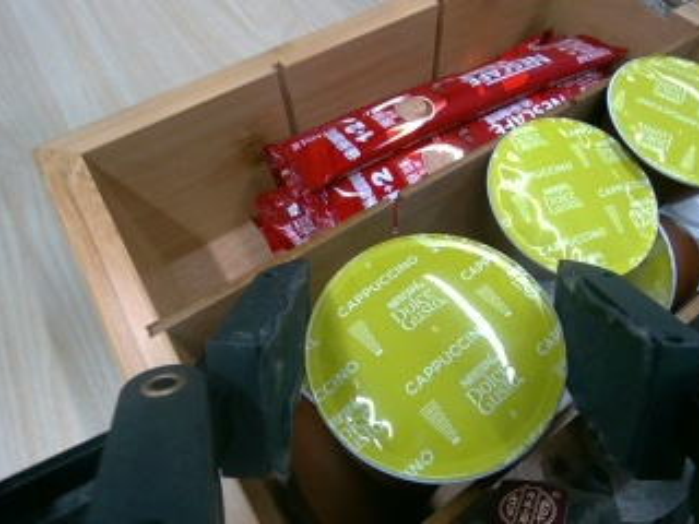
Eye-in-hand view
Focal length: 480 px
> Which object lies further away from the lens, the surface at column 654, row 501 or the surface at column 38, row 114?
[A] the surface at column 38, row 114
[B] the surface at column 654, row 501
[A] the surface at column 38, row 114
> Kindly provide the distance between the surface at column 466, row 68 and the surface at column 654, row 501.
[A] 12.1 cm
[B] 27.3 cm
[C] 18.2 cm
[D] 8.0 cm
[C] 18.2 cm
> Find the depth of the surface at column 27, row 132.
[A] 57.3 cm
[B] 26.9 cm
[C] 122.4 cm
[B] 26.9 cm
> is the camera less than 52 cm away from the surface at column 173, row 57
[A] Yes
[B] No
[A] Yes
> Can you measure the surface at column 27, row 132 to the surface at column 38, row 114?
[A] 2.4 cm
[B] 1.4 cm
[B] 1.4 cm
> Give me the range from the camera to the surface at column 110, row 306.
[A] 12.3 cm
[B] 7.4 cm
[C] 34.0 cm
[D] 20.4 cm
[A] 12.3 cm
